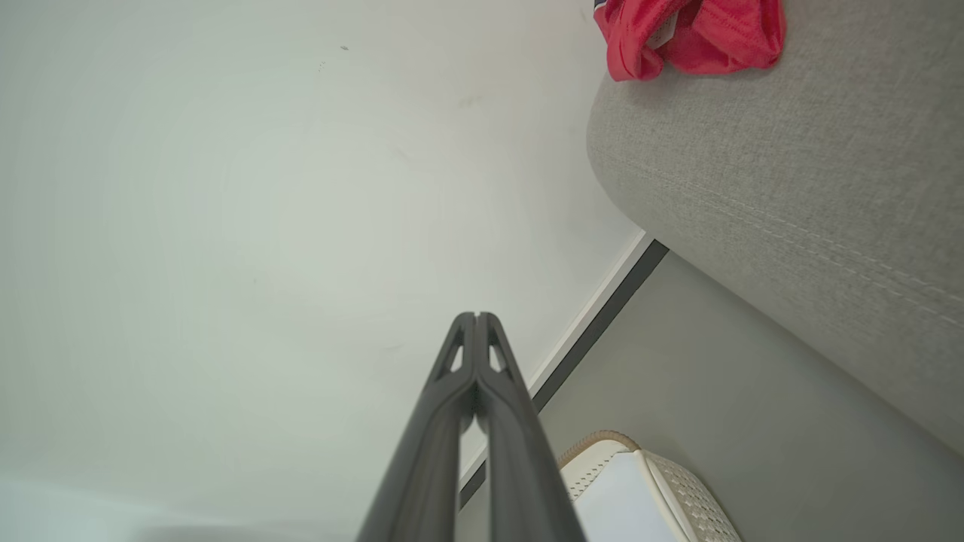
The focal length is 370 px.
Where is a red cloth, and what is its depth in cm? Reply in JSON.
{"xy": [727, 38], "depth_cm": 19.1}
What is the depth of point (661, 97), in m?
0.27
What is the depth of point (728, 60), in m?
0.20
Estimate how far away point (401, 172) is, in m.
0.53
